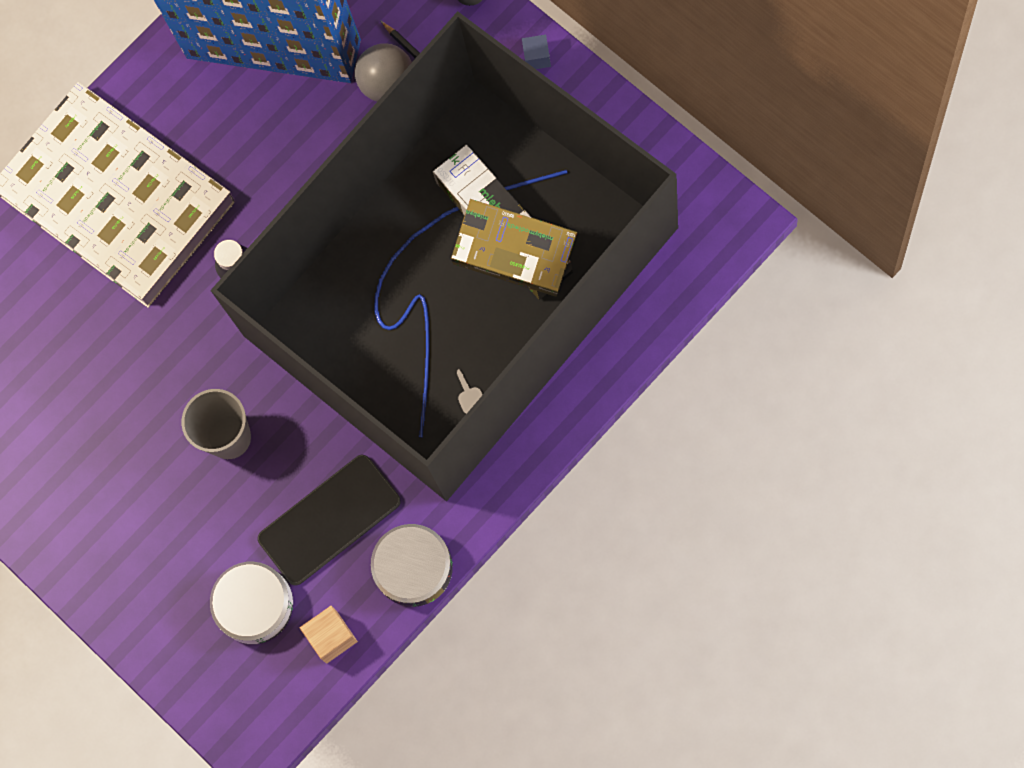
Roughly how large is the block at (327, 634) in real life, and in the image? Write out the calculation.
Physical size ≈ 4.6 cm
Endpoints: (315, 616), (340, 652)
Size in the image = √((340 − 315)² + (652 − 616)²) = 44 px
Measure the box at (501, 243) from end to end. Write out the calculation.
Physical size ≈ 11.7 cm
Endpoints: (460, 231), (566, 264)
Size in the image = √((566 − 460)² + (264 − 231)²) = 111 px
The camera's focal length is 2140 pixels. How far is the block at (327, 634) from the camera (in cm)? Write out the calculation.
Depth = focal length × physical size / size in the image = 2140 × 4.6 / 44 = 223.7 cm
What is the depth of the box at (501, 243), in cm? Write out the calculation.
Depth = focal length × physical size / size in the image = 2140 × 11.7 / 111 = 225.6 cm
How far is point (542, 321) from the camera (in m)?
2.370
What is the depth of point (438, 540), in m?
2.282
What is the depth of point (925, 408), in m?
3.104
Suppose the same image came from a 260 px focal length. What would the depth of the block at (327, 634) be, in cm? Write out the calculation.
Depth = focal length × physical size / size in the image = 260 × 4.6 / 44 = 27.2 cm
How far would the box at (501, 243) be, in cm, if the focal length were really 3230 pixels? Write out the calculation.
Depth = focal length × physical size / size in the image = 3230 × 11.7 / 111 = 340.5 cm
